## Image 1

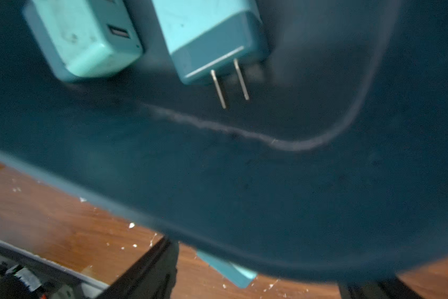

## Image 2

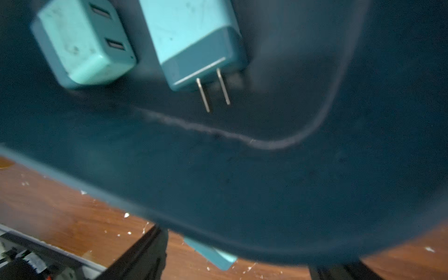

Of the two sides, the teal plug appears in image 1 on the left.
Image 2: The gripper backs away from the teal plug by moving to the right.
